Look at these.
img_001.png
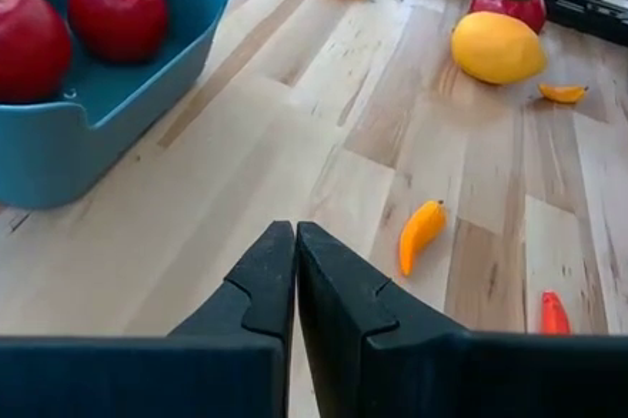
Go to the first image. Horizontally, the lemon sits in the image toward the right.
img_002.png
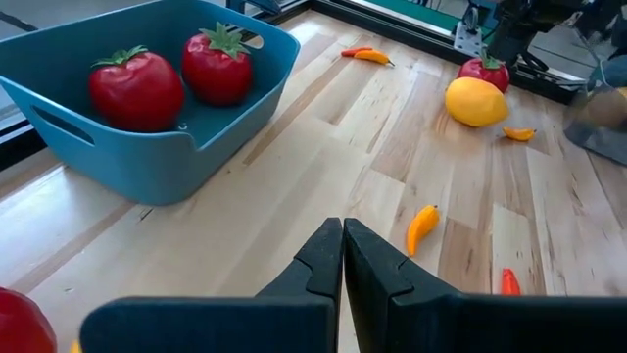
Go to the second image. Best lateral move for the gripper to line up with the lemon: right.
